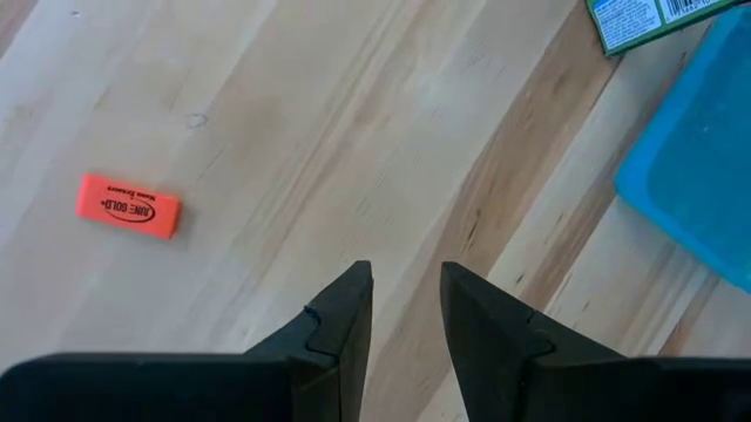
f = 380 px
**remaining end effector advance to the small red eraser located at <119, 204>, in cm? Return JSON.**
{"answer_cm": 8.3}

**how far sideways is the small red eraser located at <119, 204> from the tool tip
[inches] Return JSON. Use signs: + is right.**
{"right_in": -5.5}

